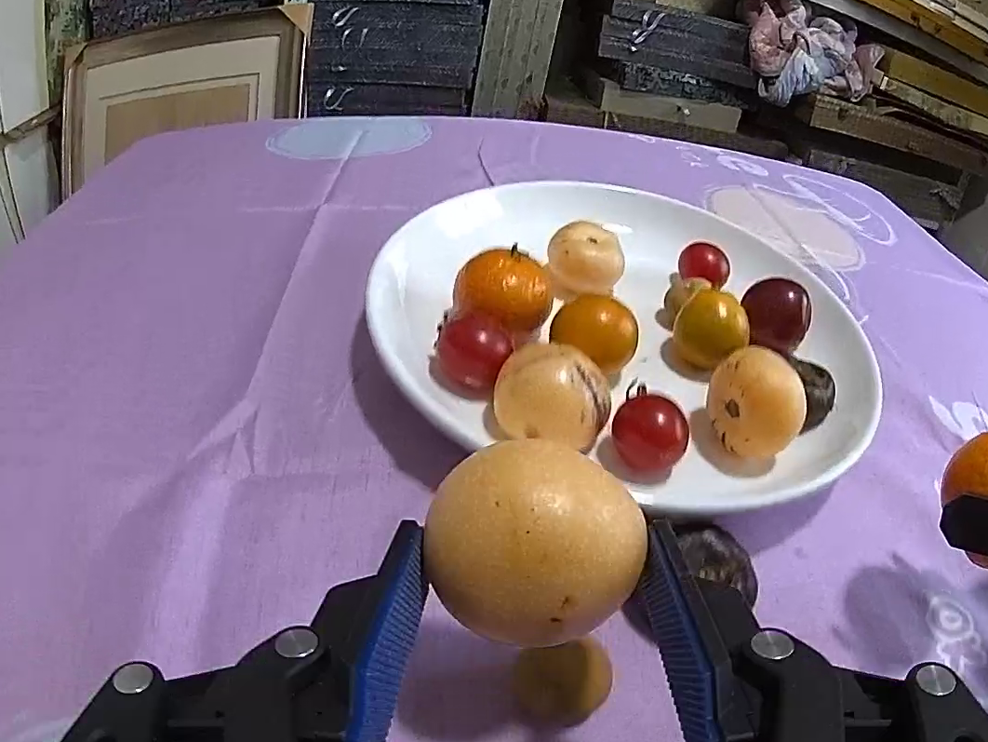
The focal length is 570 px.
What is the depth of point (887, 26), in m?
1.038
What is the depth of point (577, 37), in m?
1.238
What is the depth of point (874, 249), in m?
0.485
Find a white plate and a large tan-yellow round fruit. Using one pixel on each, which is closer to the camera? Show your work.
White plate: pixel (412, 274), depth: about 28.0 cm
Large tan-yellow round fruit: pixel (536, 543), depth: about 10.0 cm
Comparison: 10.0 < 28.0
Closer to the camera: large tan-yellow round fruit
